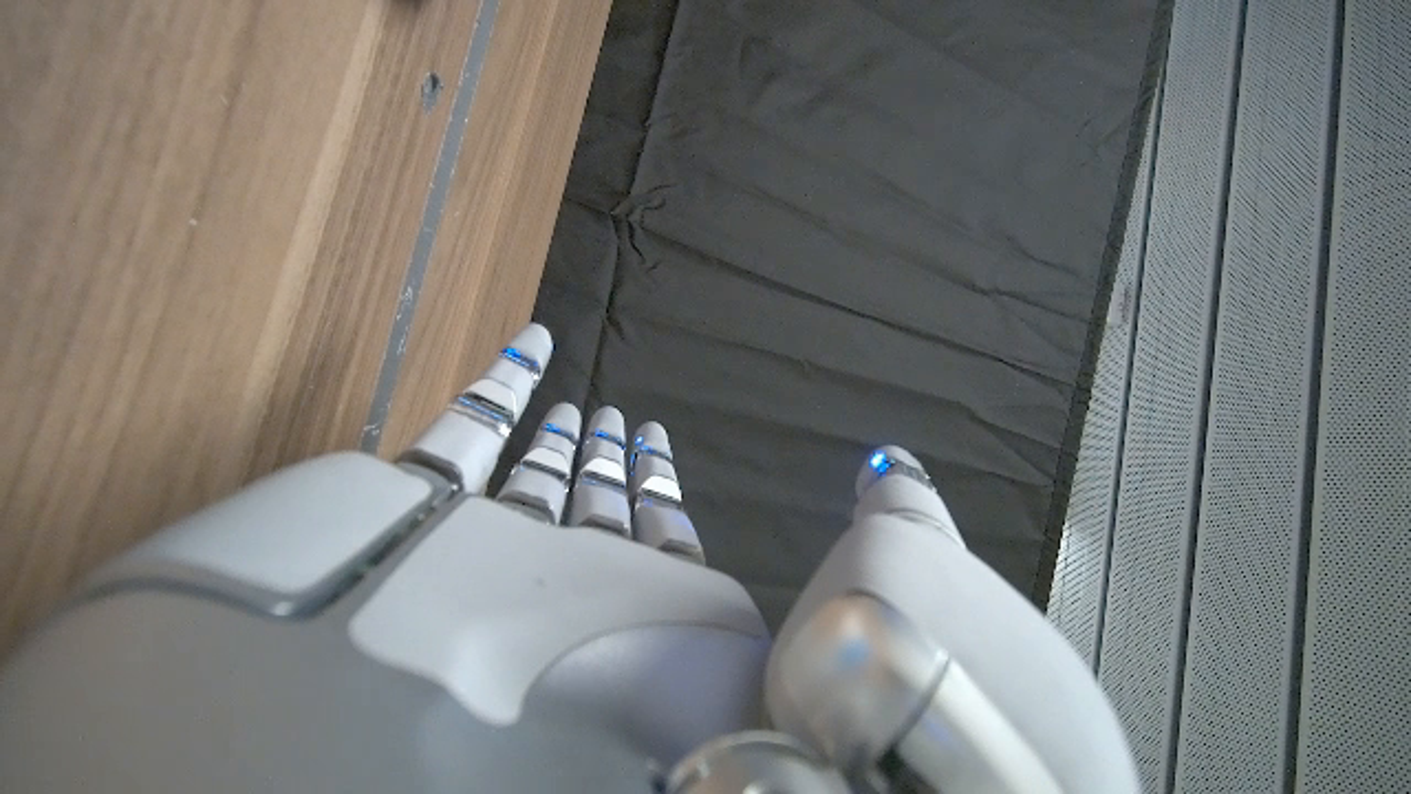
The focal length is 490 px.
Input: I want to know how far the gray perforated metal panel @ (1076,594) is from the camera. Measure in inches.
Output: approximately 56.4 inches
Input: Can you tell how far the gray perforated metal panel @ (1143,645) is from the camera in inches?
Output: approximately 49.2 inches
